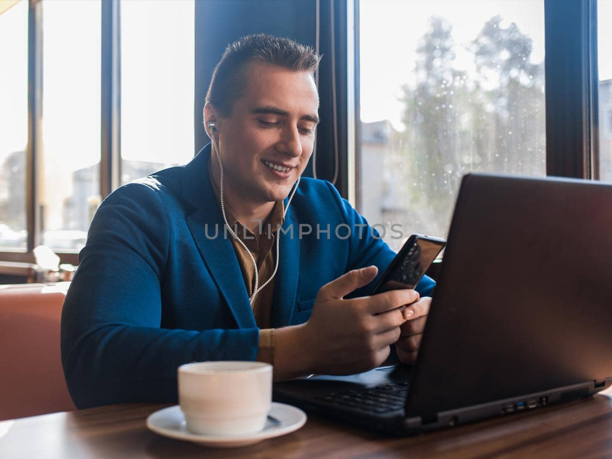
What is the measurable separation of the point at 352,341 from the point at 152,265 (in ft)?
1.56

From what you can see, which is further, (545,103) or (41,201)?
(41,201)

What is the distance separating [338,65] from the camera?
233cm

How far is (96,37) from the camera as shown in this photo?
3.89 metres

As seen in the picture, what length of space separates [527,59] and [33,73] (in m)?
3.76

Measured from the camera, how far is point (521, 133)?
1814 millimetres

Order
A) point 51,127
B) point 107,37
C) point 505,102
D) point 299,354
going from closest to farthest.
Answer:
point 299,354, point 505,102, point 107,37, point 51,127

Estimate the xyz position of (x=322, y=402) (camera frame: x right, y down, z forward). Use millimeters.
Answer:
(20, 214, 782)

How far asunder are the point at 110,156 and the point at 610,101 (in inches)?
110

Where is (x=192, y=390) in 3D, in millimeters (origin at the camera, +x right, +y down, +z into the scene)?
(-112, 158, 621)

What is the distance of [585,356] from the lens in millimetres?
833

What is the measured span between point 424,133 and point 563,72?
533 mm

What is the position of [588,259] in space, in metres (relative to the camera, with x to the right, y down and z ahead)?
(0.33, 0.03, 0.74)

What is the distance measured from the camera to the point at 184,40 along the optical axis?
318cm

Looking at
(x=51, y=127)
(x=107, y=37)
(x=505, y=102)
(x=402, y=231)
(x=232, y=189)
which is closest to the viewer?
(x=232, y=189)

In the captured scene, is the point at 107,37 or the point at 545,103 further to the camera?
the point at 107,37

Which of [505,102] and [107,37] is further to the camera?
[107,37]

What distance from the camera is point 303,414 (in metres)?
0.70

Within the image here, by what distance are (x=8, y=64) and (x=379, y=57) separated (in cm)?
374

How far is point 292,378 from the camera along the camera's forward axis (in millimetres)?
944

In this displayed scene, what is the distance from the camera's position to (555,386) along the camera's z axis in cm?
83

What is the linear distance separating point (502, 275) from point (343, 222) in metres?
1.00

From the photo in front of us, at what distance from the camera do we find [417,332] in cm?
109
